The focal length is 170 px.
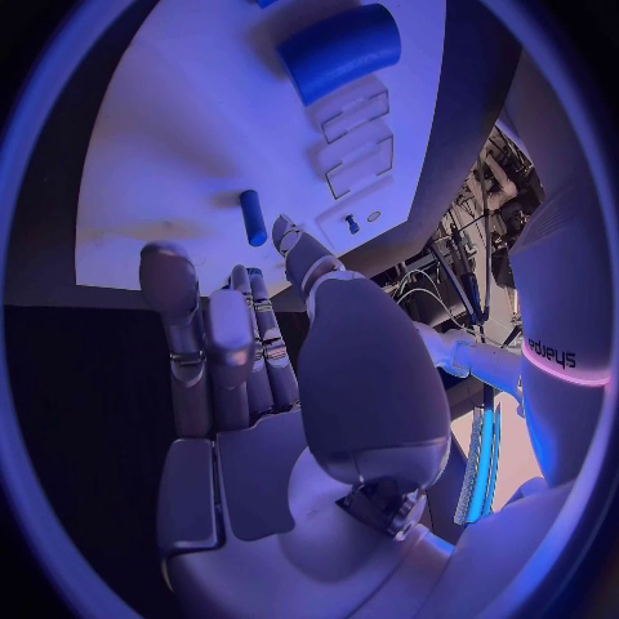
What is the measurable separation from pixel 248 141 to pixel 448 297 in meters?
1.645

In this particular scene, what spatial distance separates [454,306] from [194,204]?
1685 millimetres

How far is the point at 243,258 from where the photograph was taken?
0.234 meters

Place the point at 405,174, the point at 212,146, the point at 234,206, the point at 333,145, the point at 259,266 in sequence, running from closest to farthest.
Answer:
1. the point at 212,146
2. the point at 333,145
3. the point at 234,206
4. the point at 405,174
5. the point at 259,266

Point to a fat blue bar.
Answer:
(339, 49)

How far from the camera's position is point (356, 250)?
14.64 inches

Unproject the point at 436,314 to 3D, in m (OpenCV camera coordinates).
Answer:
(1.146, 0.039, 1.269)

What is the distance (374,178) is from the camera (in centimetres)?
17.4

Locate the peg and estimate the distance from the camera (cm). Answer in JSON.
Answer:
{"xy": [252, 217], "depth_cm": 12.7}

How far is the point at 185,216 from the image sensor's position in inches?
4.93

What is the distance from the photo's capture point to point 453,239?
23.19 inches

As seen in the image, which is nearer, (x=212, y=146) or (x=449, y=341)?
(x=212, y=146)

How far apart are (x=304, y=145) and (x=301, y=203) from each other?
0.062 meters

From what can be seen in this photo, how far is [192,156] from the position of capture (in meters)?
0.088

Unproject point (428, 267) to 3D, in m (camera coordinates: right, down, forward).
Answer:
(1.064, -0.283, 1.265)

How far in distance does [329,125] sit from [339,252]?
0.241 m

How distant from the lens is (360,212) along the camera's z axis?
228mm

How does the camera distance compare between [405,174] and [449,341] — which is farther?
[449,341]

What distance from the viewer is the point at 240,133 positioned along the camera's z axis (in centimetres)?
9.1
